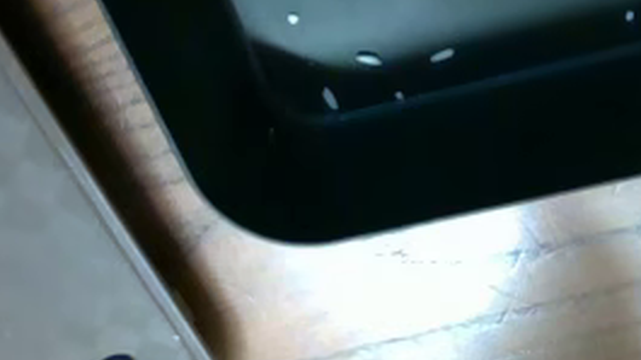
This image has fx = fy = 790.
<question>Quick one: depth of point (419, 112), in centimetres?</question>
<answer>20.1</answer>
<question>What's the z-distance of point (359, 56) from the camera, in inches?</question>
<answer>7.8</answer>
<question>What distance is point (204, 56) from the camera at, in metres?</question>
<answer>0.185</answer>
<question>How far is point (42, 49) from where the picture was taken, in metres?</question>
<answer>0.213</answer>
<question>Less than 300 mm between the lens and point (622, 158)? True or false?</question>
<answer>True</answer>
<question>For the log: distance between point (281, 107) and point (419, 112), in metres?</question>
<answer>0.036</answer>
